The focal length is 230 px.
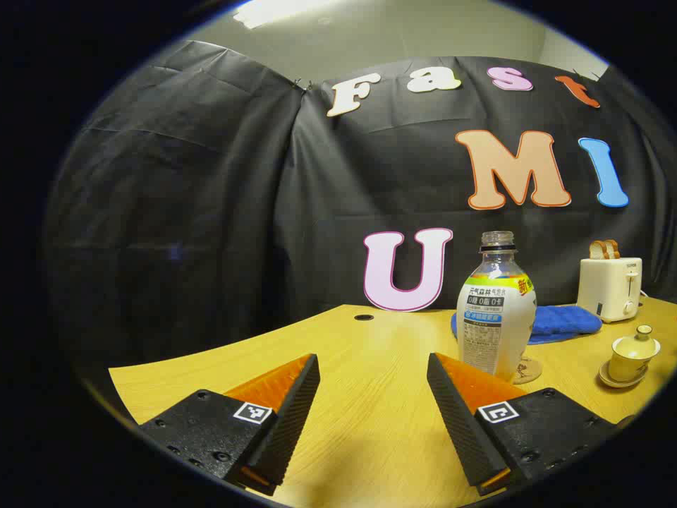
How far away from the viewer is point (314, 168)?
0.870 metres

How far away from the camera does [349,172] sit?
839 millimetres

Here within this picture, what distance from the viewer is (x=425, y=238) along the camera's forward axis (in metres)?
0.719

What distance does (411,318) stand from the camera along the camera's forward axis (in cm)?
59.8

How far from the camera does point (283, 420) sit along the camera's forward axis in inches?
2.70

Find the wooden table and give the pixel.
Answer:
(360,430)

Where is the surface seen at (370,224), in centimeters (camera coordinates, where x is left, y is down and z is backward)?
(-11.5, -12.5, -81.2)

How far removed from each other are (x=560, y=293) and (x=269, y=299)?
1.035 metres

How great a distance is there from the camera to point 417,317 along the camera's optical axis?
1.948 feet

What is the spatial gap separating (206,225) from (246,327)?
1.320 feet

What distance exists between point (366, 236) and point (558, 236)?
0.696 meters

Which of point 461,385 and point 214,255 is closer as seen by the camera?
point 461,385

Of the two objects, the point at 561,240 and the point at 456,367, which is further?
the point at 561,240

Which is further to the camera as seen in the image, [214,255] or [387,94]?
[387,94]

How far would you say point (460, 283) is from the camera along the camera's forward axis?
0.664 metres

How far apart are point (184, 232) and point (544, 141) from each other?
1.247 meters

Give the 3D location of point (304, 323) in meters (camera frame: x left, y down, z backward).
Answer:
(0.102, 0.221, -0.610)

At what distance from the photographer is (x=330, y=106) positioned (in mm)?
874
